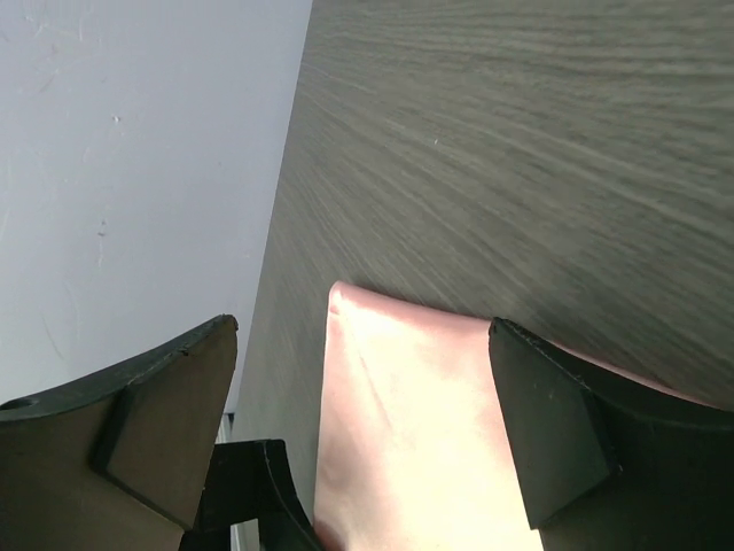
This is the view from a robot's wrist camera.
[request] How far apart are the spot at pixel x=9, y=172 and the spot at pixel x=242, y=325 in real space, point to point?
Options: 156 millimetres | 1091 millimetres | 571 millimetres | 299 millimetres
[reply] 299 millimetres
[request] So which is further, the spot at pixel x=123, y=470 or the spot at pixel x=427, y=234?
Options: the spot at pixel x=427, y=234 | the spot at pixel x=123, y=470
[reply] the spot at pixel x=427, y=234
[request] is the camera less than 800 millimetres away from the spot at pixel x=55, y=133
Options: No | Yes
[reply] Yes
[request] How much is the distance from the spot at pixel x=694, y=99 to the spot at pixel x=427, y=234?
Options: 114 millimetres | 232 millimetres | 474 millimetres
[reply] 114 millimetres
